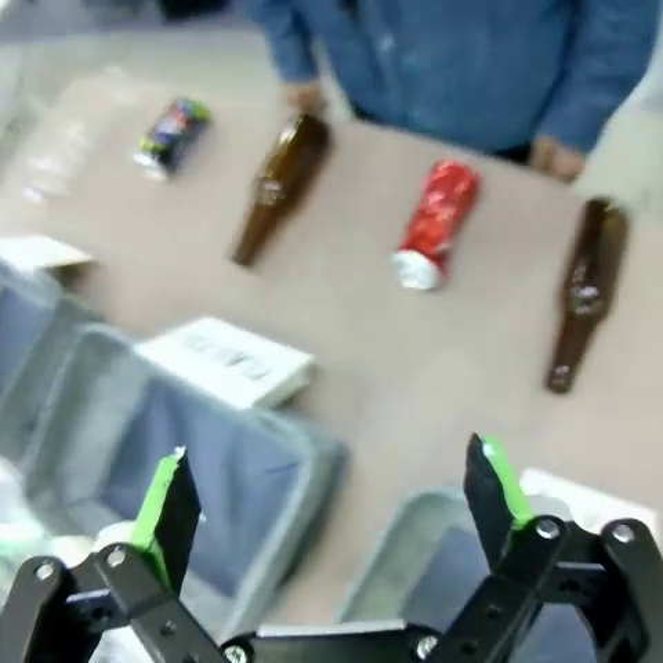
Along the camera's viewing axis, the red can is 46 cm out.
Along the camera's viewing axis, the grey basket at (427, 565) is 40 cm out.
Along the camera's viewing axis, the brown bottle at (292, 165) is 53 cm out.
The real-world width of the red can is close to 4 cm.
The width across the brown bottle at (292, 165) works out to 5 cm.
